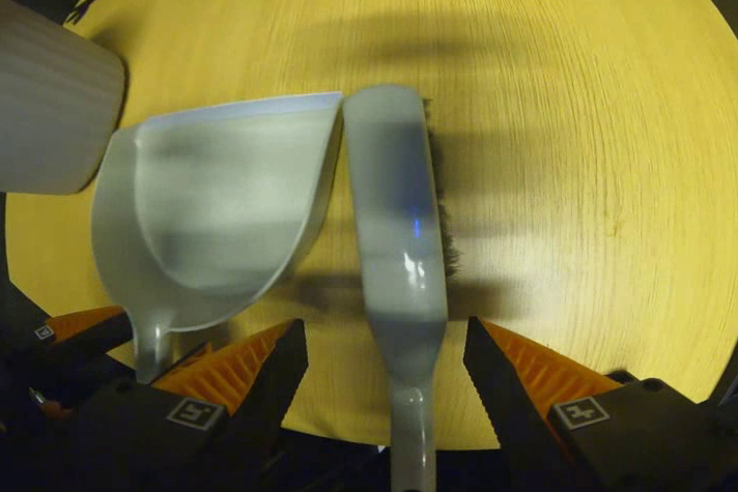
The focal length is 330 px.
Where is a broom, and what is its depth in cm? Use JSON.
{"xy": [393, 216], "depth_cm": 15.0}
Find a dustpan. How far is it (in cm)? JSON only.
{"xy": [211, 207], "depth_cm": 21.3}
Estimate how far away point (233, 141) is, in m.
0.21
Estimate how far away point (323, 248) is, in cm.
19.9
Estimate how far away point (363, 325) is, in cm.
19.0
